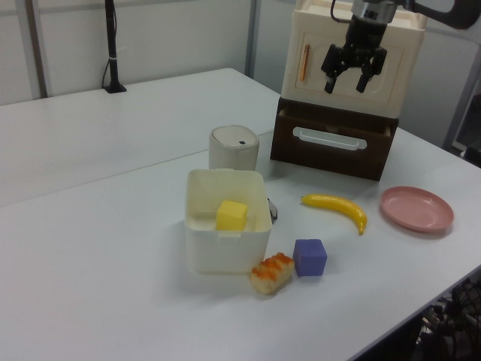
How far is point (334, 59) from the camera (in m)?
0.96
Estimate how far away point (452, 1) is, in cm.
66.7
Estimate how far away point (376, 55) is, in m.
1.02
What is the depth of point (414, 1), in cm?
71.7
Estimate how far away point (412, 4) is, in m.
0.72
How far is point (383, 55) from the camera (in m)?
1.02
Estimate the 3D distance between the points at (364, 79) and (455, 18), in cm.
38.1
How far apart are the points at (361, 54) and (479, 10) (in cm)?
35.0
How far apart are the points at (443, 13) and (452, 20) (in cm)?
1.8
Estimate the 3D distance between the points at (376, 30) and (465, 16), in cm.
28.7
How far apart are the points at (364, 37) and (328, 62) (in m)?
0.09
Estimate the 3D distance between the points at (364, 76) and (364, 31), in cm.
13.5
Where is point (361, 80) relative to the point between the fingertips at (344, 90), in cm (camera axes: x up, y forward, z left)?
2.6, 1.0, -4.0
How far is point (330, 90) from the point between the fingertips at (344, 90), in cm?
5.0
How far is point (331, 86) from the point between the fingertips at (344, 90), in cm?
5.1
